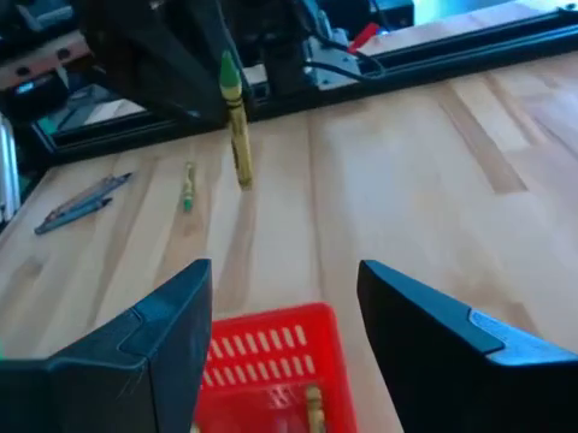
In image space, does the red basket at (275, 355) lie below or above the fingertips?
Below
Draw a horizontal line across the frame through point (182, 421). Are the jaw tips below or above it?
Above
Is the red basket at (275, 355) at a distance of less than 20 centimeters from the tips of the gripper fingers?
Yep
